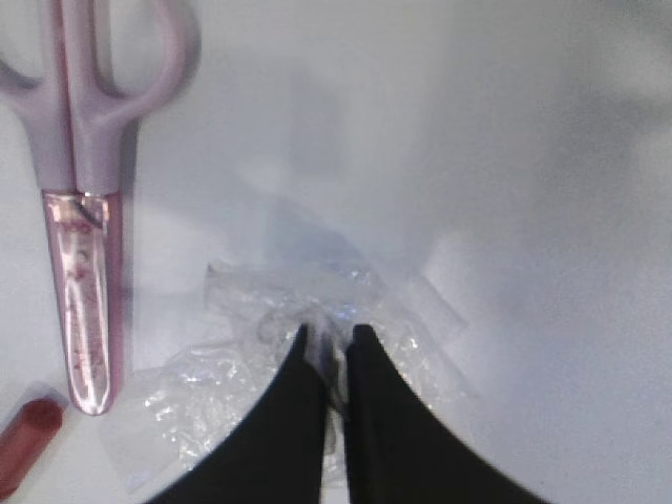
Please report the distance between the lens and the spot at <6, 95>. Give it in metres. Roughly 0.125 metres
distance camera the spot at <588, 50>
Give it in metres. Roughly 0.121 metres
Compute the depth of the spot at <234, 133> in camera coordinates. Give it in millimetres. Roughly 129 millimetres
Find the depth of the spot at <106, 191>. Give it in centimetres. Roughly 12.9 centimetres
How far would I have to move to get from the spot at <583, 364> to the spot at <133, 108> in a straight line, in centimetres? Roughly 14.0 centimetres
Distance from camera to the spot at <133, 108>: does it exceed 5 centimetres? Yes
